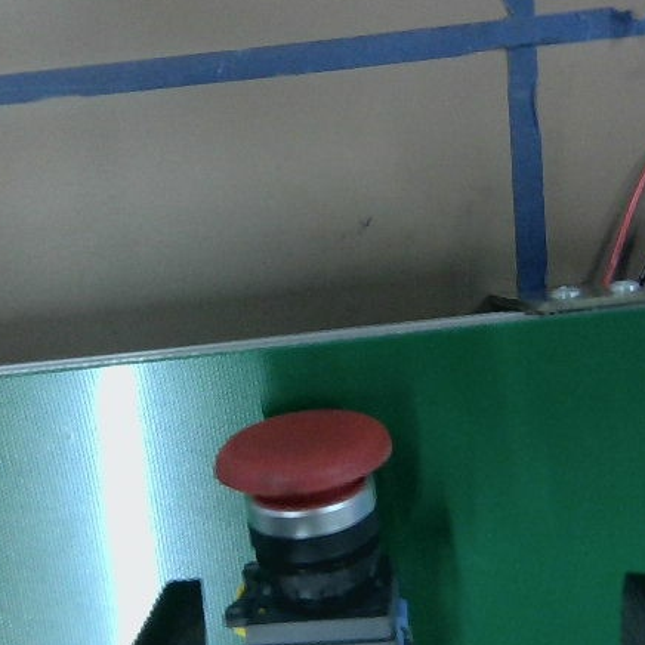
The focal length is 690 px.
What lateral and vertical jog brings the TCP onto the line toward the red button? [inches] 0.9 to the left, 1.4 up
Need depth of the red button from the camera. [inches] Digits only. 5.8
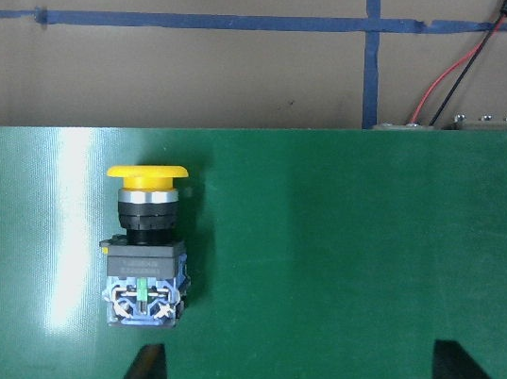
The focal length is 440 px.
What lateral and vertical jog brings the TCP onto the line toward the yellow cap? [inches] 2.9 to the left, 2.4 up
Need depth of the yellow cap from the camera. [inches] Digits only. 8.6
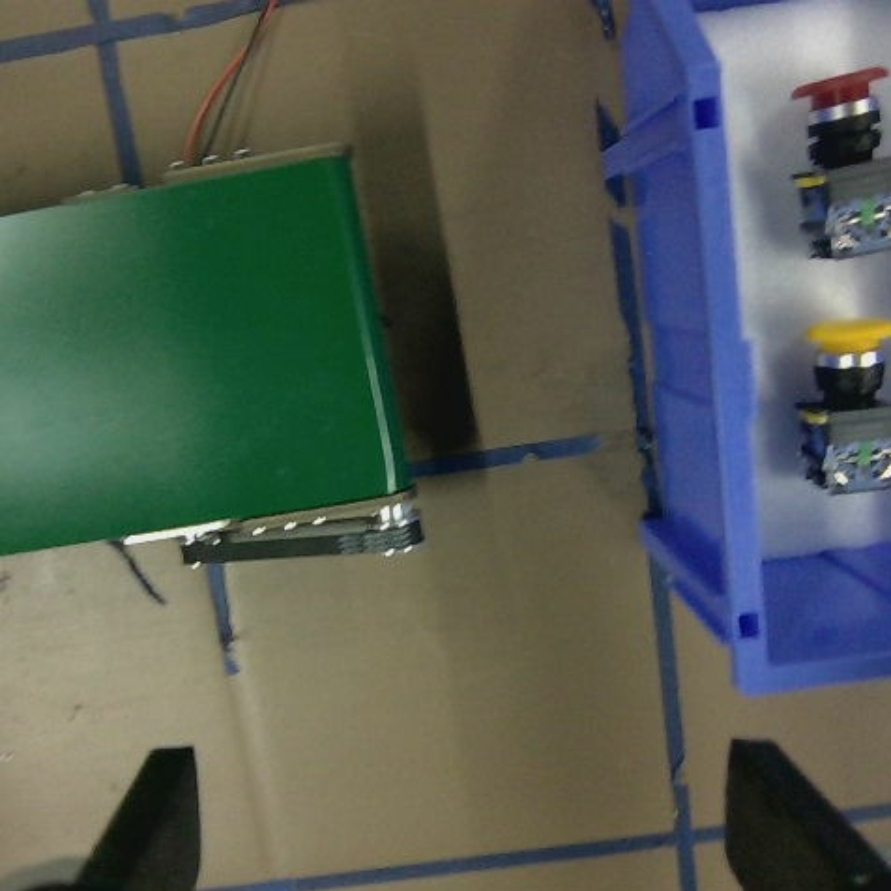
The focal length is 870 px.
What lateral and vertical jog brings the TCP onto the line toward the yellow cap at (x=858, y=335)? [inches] 7.6 to the right, 3.4 up
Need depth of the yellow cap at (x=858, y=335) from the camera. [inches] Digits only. 15.1
